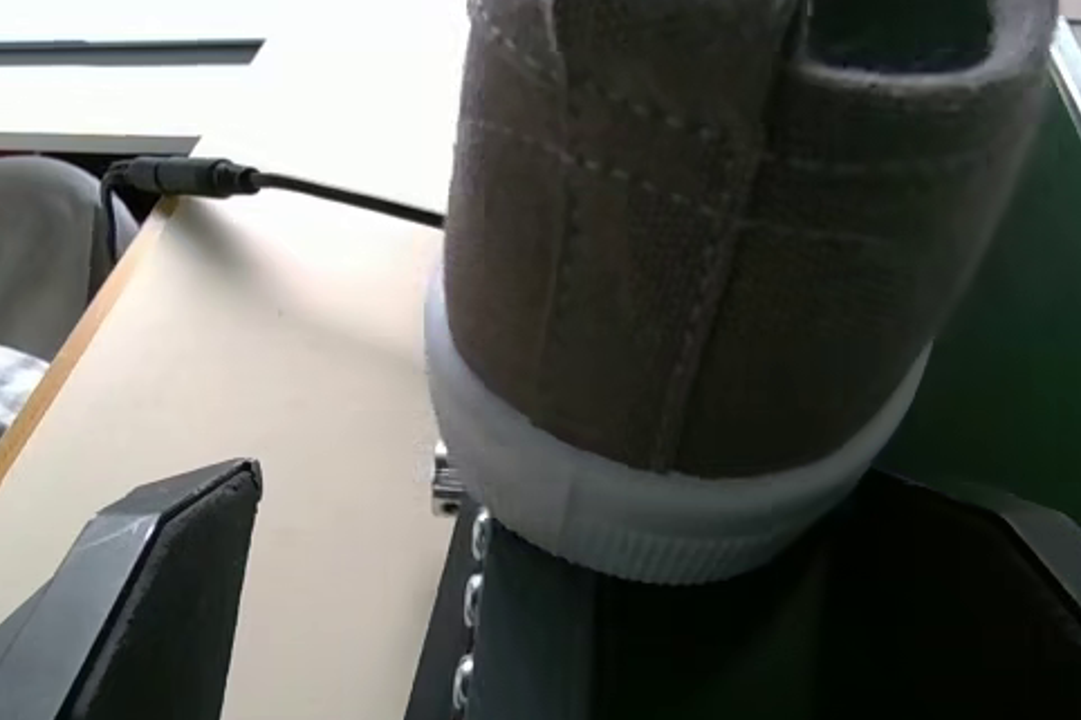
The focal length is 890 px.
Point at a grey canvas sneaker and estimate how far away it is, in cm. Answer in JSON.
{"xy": [745, 122], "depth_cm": 5.3}
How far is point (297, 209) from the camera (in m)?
0.252
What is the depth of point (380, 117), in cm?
27.1
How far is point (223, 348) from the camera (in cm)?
22.3
